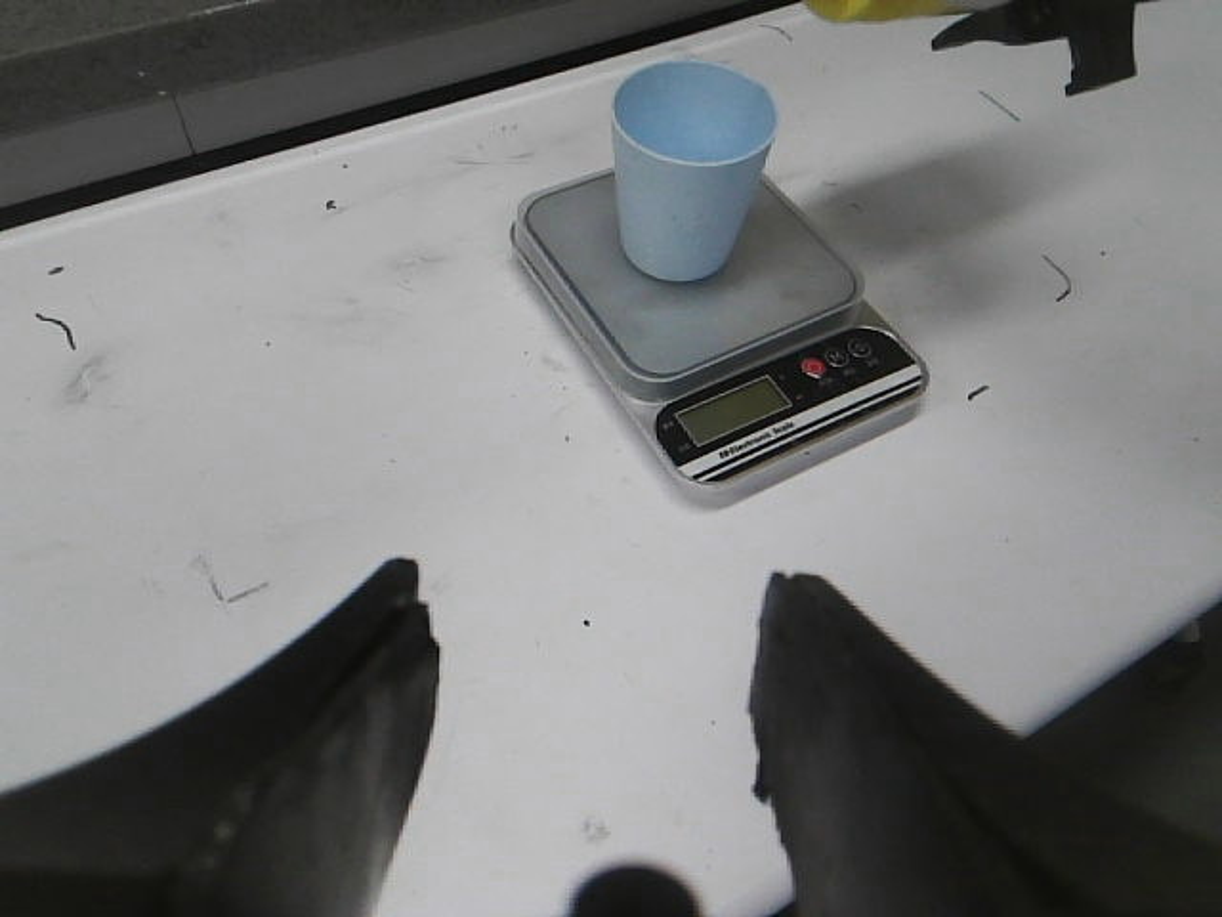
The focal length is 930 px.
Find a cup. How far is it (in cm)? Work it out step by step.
Pixel: (692, 169)
Opposite edges: (695, 62), (695, 279)
Size in the image = 279 - 62 = 217 px
Real size ≈ 10.0 cm
Depth = focal length · real size / size in the image = 930 · 10.0 / 217 = 42.9 cm
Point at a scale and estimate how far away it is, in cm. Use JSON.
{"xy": [793, 308], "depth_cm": 46.4}
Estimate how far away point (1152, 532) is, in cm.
43.7
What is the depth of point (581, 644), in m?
0.389
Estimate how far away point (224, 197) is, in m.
0.546
